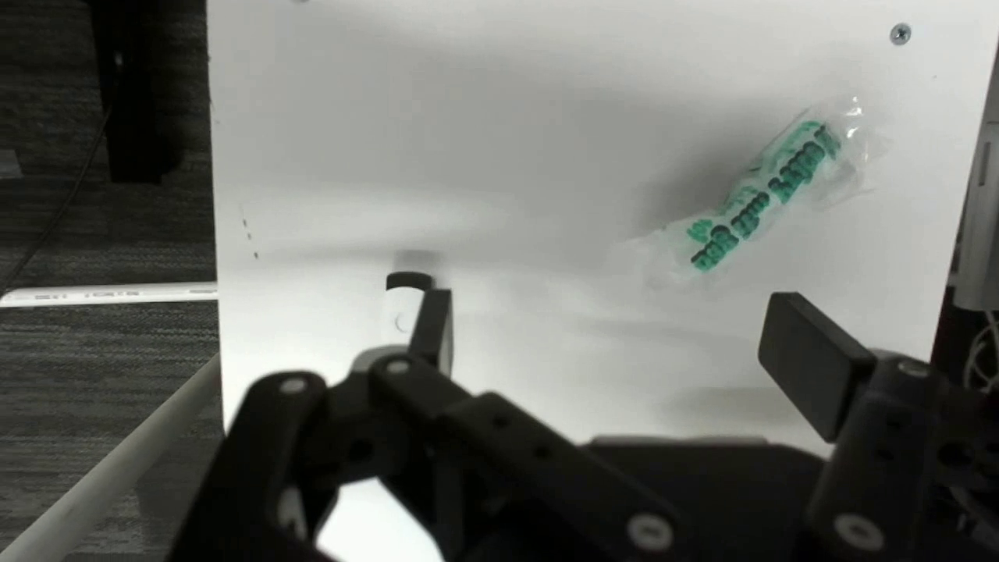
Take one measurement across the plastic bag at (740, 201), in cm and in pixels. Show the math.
True span ≈ 10.1 cm
Opposite edges: (639, 258), (868, 131)
Span in the image = √((868 − 639)² + (258 − 131)²) = 262 px
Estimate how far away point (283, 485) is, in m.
0.08
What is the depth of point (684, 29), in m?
0.21
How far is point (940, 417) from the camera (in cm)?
9.5
